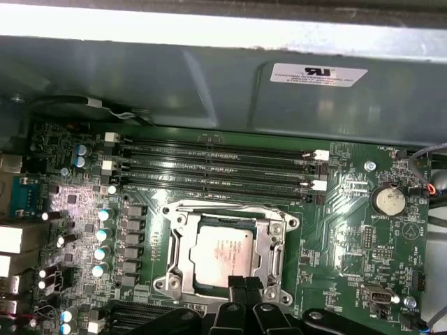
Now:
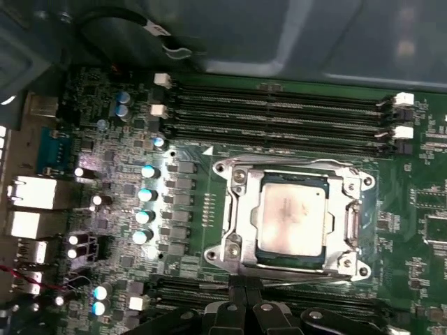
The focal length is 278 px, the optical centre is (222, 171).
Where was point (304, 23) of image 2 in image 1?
[216, 107]
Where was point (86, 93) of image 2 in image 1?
[50, 142]
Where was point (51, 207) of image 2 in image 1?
[18, 251]
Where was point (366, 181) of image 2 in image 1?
[291, 222]
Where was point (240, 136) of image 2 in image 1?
[183, 183]
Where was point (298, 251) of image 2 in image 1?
hidden
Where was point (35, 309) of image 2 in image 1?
[13, 330]
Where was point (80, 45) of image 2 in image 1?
[37, 113]
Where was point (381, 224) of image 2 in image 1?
[303, 259]
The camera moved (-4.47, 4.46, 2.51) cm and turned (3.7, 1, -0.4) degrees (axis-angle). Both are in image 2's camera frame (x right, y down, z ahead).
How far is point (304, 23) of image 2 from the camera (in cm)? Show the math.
Same point in image 1: (216, 107)
Lens distortion: small
Corrected for the turn = (216, 107) rotated by (-3.7, -1, 0.4) degrees = (212, 126)
Shift in y = 126 - 23 = 103 px
Pixels from centre = 126 - 171 = -45 px
Depth = (focal length * move down - pixels from centre * move ahead) / shift = (278 * 4.46 - (-45) * 2.51) / 103 = (1239.88 - (-112.95)) / 103 = 1352.83 / 103 = 13.1 cm
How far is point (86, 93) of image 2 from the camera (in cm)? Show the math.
Same point in image 1: (50, 142)
Lens distortion: small
Corrected for the turn = (50, 142) rotated by (-3.7, -1, 0.4) degrees = (44, 159)
Shift in y = 159 - 93 = 66 px
Pixels from centre = 159 - 171 = -12 px
Depth = (focal length * move down - pixels from centre * move ahead) / shift = (278 * 4.46 - (-12) * 2.51) / 66 = (1239.88 - (-30.12)) / 66 = 1270 / 66 = 19.2 cm
